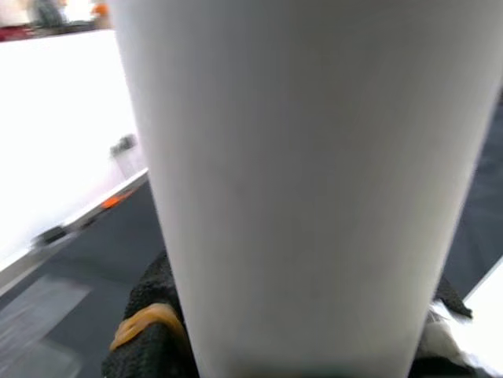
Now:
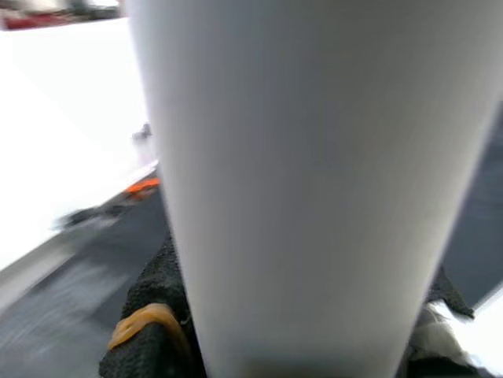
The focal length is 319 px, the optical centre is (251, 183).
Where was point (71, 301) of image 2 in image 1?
[25, 322]
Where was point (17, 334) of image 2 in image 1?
out of view
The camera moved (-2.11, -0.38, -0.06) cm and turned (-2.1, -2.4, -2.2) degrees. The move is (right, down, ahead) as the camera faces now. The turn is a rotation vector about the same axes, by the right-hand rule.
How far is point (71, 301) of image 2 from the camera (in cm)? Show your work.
Same point in image 1: (25, 322)
Lens distortion: small
Without the rotation = (25, 322) rotated by (2.1, 2.4, 2.2) degrees = (43, 297)
Disparity in x = 43 - 71 = -28 px
Pixels from centre = 43 - 251 = -208 px
Depth = (focal length * move right - pixels from centre * move ahead) / disparity = (319 * (-2.11) - (-208) * (-0.06)) / (-28) = (-673.09 - 12.48) / (-28) = -685.57 / (-28) = 24.5 cm
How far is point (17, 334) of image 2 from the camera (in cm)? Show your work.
Same point in image 1: out of view, so can't triangulate
Depth by eye ≈ 22.8 cm
